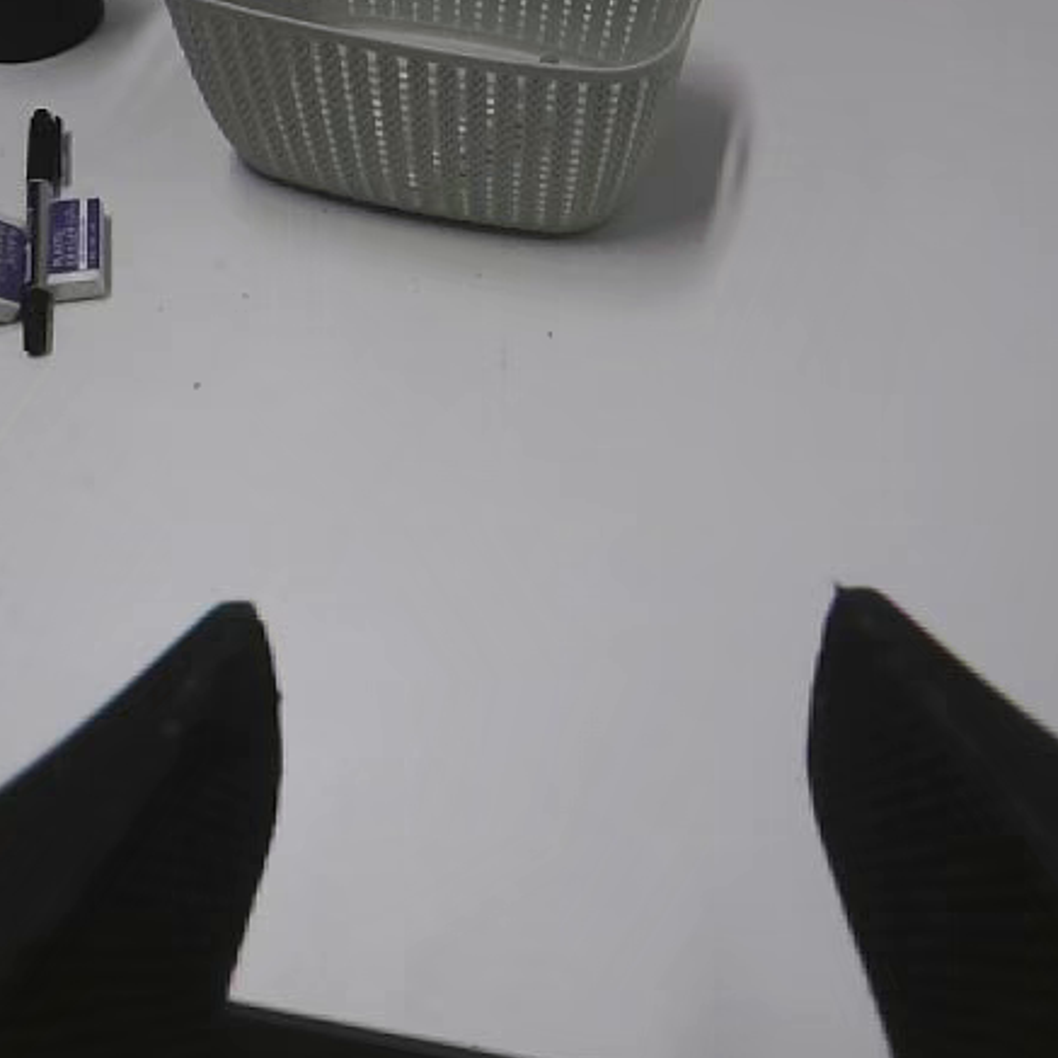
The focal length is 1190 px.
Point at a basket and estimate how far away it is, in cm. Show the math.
Pixel: (439, 52)
Endpoints: (192, 70), (679, 70)
Size in pixels = 679 − 192 = 487 px
Physical size ≈ 18.7 cm
Depth = focal length × physical size / size in pixels = 1190 × 18.7 / 487 = 45.7 cm
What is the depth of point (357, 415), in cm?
42.8
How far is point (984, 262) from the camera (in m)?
0.50
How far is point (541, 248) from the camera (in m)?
0.49
